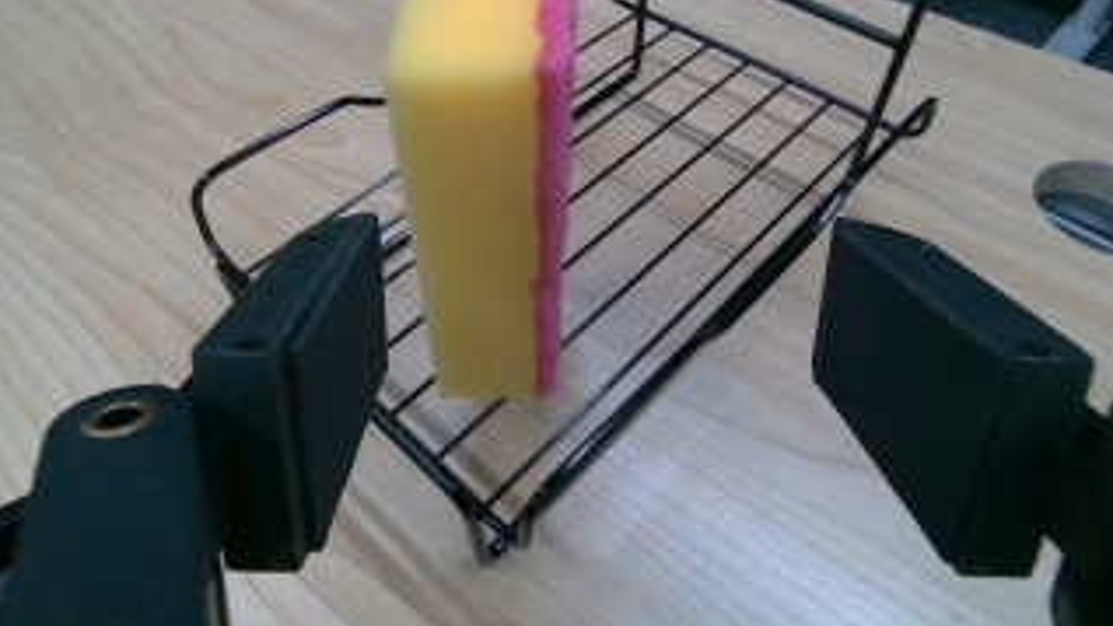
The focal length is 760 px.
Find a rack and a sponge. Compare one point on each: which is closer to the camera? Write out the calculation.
Rack: pixel (705, 204), depth ≈ 29.0 cm
Sponge: pixel (477, 78), depth ≈ 11.7 cm
Depths: 11.7 < 29.0
Closer: sponge
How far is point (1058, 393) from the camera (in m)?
0.069
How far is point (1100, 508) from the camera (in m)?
0.064
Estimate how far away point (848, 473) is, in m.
0.218
